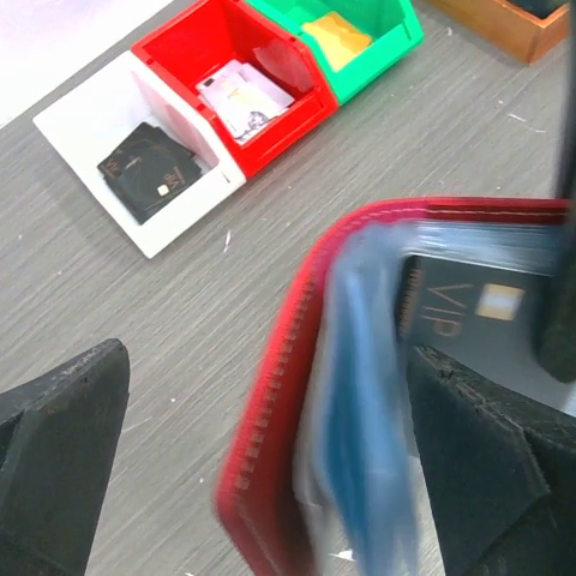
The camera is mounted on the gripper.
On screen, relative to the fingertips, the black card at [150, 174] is higher.
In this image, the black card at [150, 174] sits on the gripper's left.
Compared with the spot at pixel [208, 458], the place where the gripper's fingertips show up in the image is higher.
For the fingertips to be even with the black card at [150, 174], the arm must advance 14 in.
